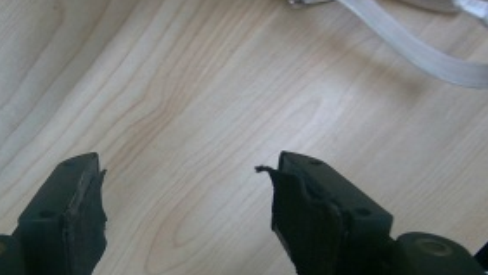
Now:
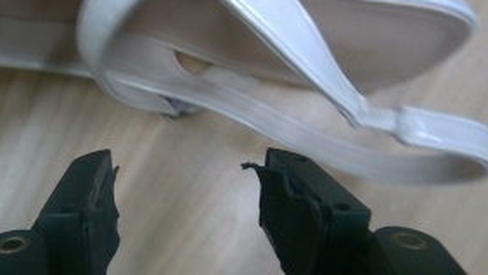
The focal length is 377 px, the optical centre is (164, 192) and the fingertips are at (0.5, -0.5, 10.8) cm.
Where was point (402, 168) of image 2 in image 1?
[472, 73]
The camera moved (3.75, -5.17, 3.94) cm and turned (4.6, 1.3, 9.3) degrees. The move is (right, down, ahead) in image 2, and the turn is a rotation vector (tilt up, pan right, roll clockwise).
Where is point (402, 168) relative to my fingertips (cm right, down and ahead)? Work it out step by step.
Same point in image 1: (472, 73)
Lens distortion: small
Without the rotation = (472, 73) rotated by (-4.6, -1.3, -9.3) degrees = (431, 62)
Shift in y = 62 - 168 = -106 px
Pixels from centre = 62 - 192 = -130 px
Depth = (focal length * move down - pixels from centre * move ahead) / shift = (377 * (-5.17) - (-130) * 3.94) / (-106) = (-1949.09 - (-512.2)) / (-106) = -1436.89 / (-106) = 13.6 cm
Right of the camera = (x - centre x) * depth / focal length = (402 - 164) * 13.6 / 377 = 8.6 cm
Down from the camera = (y - centre y) * depth / focal length = (168 - 192) * 13.6 / 377 = -0.9 cm
From the fingertips = (right, down, depth) - fingertips = (8.6, -0.9, 13.6) - (0.5, -0.5, 10.8) = (8.1, -0.4, 2.8) cm
Between the fingers? no
